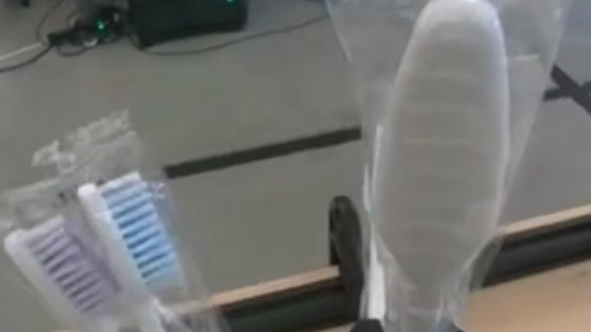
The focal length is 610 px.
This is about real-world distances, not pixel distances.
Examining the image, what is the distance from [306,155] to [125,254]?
6.289 feet

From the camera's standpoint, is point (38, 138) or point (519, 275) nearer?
point (519, 275)

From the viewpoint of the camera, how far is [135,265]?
6.01 inches

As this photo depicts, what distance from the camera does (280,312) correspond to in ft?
1.050

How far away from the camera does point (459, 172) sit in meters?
0.075

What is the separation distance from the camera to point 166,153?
2157mm

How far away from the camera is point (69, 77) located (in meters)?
2.680

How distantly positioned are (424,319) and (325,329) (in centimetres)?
25.3

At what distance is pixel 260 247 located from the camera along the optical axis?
1725mm

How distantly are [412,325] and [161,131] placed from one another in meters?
2.252

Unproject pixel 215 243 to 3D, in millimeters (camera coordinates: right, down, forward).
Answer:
(-227, 225, 1753)

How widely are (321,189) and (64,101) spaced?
1209 mm

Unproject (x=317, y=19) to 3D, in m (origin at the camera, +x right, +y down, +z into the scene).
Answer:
(0.114, -0.683, 2.953)

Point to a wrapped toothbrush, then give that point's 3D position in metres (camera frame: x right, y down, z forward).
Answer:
(431, 178), at (0.017, 0.002, 0.076)

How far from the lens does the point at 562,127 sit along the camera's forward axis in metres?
2.039

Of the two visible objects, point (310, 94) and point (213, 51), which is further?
point (213, 51)

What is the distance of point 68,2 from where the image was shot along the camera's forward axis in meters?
3.316

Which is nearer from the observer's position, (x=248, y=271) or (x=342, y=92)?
(x=248, y=271)
